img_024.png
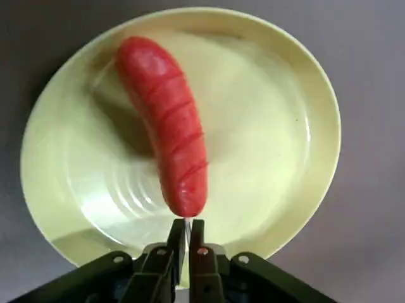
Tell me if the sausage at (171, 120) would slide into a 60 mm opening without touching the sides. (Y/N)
Y.
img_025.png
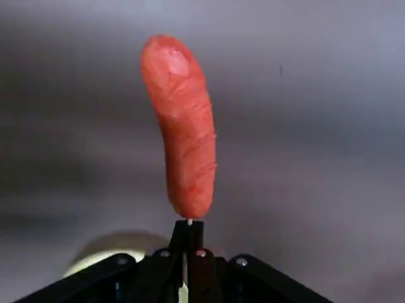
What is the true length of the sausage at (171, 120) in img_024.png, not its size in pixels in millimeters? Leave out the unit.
89
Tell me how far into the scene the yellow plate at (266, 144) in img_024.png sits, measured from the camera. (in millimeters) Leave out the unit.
166
